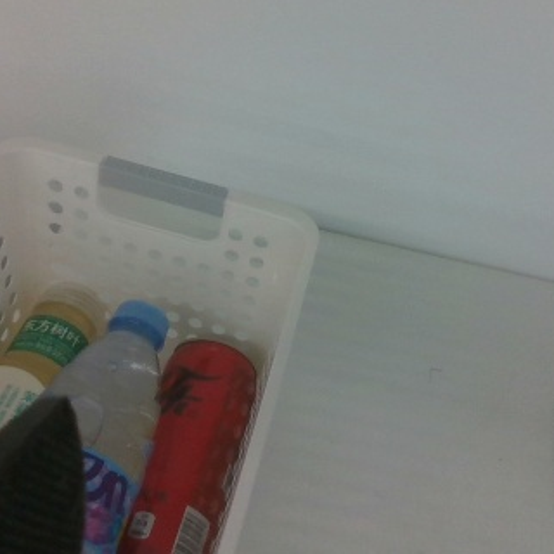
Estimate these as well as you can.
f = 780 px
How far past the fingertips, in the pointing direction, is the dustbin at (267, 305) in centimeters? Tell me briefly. Close to 33.1 cm.
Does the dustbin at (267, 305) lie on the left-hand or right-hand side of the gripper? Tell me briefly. The answer is left.
